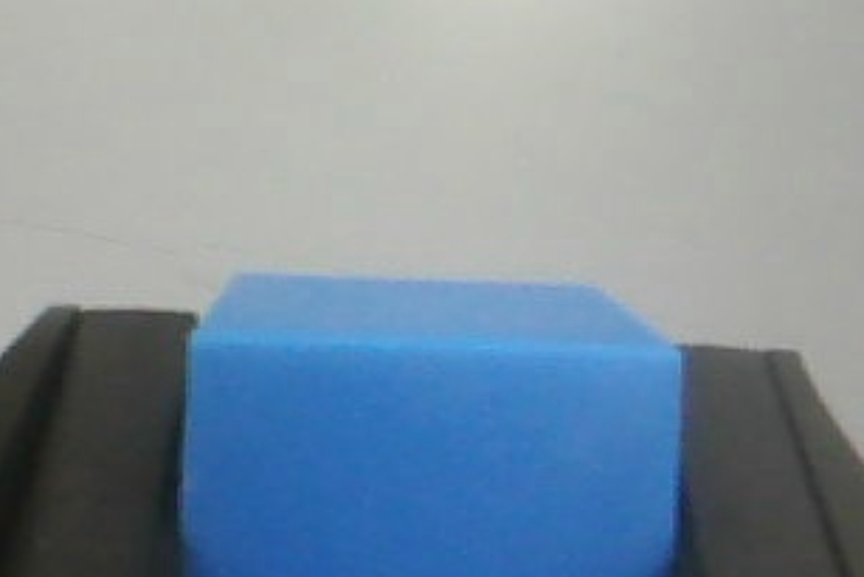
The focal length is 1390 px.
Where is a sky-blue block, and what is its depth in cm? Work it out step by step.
Position in the image: (432, 468)
Opposite edges: (188, 551), (669, 566)
Size in pixels = √((669 − 188)² + (566 − 551)²) = 481 px
True size ≈ 3.2 cm
Depth = focal length × true size ÷ size in pixels = 1390 × 3.2 ÷ 481 = 9.2 cm
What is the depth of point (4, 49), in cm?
151.7
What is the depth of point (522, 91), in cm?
153.9
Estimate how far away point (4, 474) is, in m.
0.087
